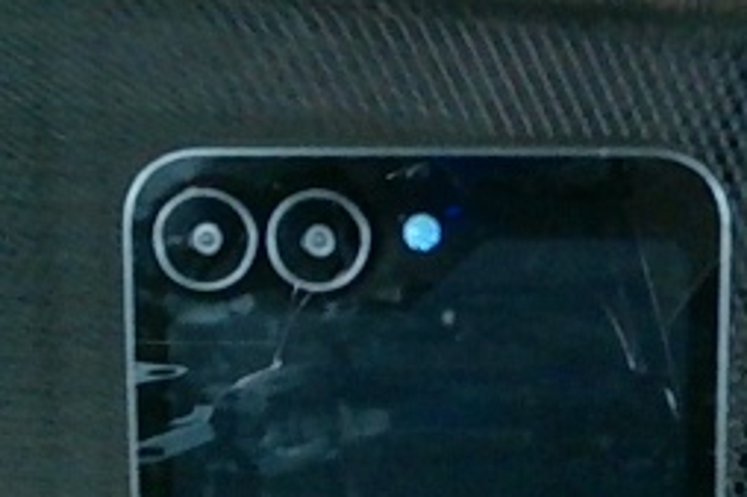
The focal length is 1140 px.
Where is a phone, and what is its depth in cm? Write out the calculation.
Location: (430, 401)
Endpoints: (133, 473), (722, 473)
Apparent size = 722 − 133 = 589 px
Actual size ≈ 7.4 cm
Distance from the camera = focal length × actual size ÷ apparent size = 1140 × 7.4 ÷ 589 = 14.3 cm
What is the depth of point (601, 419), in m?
0.143
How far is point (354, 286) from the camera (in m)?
0.141
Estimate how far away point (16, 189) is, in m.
0.315
